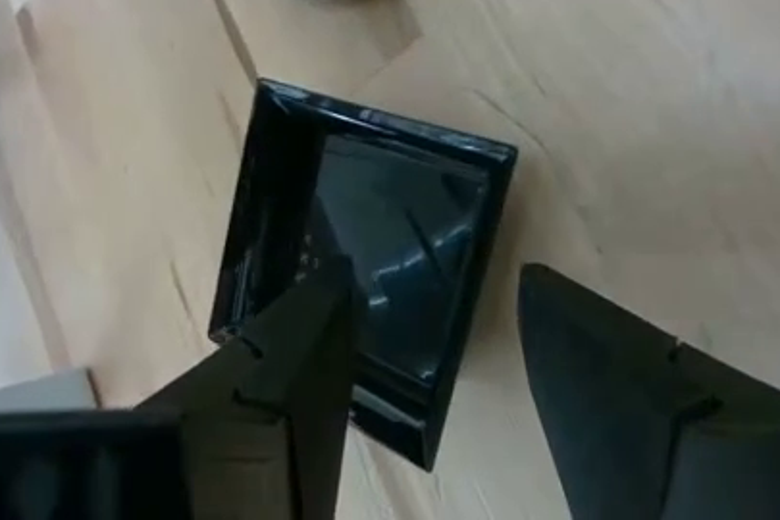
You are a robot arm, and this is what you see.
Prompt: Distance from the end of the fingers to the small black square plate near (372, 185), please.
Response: Roughly 3.3 cm

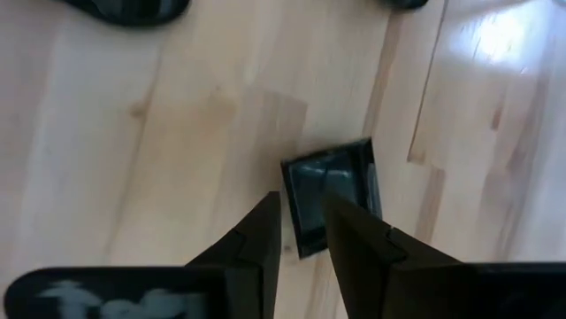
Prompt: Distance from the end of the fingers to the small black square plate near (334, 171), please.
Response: Roughly 7.6 cm

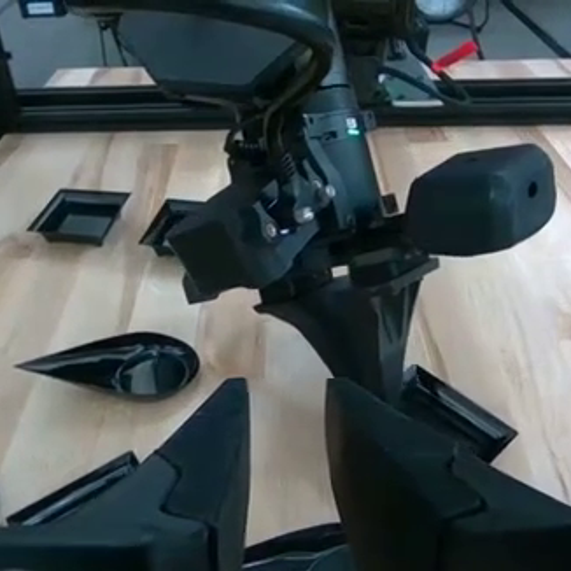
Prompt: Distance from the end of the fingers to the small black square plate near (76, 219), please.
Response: Roughly 38.2 cm

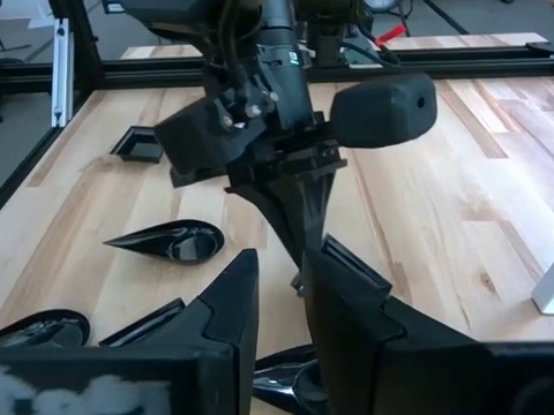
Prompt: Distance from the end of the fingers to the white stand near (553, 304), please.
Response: Roughly 26.9 cm

